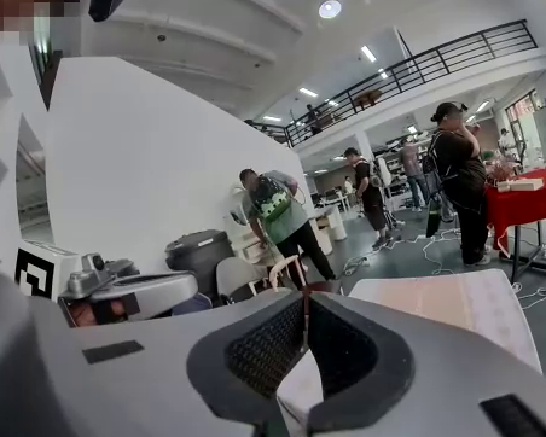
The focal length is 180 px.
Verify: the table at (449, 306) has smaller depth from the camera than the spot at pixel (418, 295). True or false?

true

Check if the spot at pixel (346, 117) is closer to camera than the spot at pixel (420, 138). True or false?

false

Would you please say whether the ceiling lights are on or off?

The ceiling lights are on.

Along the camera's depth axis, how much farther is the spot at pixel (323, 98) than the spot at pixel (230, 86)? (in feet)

3.3 feet

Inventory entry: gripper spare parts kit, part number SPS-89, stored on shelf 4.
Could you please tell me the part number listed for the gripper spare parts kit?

SPS-89

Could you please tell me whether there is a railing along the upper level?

Yes, a dark railing runs along the upper level.

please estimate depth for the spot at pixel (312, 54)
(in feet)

14.9 feet

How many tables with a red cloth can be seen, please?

One table.

